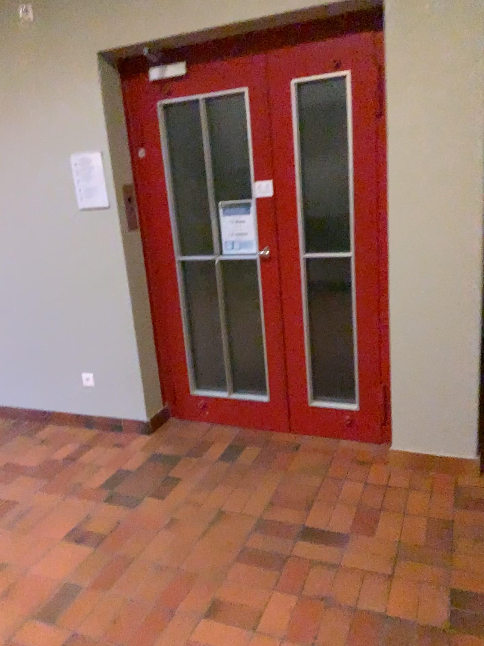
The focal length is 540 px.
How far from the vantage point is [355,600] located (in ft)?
6.28

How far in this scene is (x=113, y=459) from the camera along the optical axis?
307 cm

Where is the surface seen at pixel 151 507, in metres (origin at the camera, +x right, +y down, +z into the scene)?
(-0.43, 0.92, 2.57)

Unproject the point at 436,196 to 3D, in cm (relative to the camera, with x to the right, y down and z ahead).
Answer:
(87, -53, 238)

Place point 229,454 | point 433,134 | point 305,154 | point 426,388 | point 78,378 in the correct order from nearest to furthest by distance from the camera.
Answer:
point 433,134
point 426,388
point 305,154
point 229,454
point 78,378

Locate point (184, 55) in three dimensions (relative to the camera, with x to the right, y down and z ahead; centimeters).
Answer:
(-30, -139, 286)

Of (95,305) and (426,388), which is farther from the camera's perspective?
(95,305)

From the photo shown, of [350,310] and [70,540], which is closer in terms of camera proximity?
[70,540]

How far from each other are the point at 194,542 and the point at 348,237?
5.40 ft

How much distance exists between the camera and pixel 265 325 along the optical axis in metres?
3.10

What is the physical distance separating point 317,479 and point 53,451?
5.29 feet

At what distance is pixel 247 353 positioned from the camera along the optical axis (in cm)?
325

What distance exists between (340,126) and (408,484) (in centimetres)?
178

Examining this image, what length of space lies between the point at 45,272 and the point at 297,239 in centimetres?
162

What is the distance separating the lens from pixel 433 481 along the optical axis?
257 cm

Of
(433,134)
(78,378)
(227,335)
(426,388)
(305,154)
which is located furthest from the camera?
(78,378)

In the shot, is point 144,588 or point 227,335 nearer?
point 144,588

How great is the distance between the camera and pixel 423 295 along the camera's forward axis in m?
2.51

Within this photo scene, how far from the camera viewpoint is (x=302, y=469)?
2.81 meters

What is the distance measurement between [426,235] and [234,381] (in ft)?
4.82

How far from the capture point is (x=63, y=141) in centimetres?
307

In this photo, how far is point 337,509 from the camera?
8.00 ft

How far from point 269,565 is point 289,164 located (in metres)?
1.91
